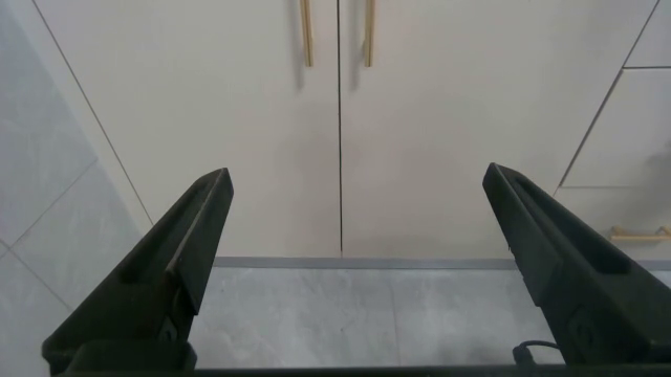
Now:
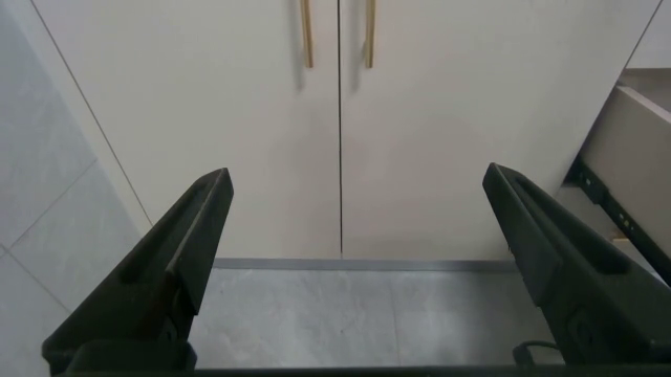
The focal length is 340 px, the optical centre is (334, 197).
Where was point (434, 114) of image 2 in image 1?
[434, 113]
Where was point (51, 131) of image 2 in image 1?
[52, 131]
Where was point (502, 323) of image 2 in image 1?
[503, 321]
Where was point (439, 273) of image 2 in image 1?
[440, 272]
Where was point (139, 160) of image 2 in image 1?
[140, 160]
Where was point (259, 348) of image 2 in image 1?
[260, 346]
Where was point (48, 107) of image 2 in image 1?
[49, 107]
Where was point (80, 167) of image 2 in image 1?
[81, 166]
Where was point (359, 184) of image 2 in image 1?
[359, 183]
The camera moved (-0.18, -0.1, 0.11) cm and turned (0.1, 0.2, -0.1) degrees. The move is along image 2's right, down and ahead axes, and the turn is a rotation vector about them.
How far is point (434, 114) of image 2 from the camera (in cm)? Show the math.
Match in image 1: (434, 113)
Lens distortion: small
Without the rotation = (434, 113) rotated by (-0.1, -0.2, 0.1) degrees = (433, 114)
Disparity in x = 433 - 434 = -1 px, too small to triangulate
Depth by eye ≈ 53.1 cm
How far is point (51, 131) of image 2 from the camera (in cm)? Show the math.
Match in image 1: (52, 131)
Lens distortion: too large to triangulate
Depth by eye ≈ 50.4 cm
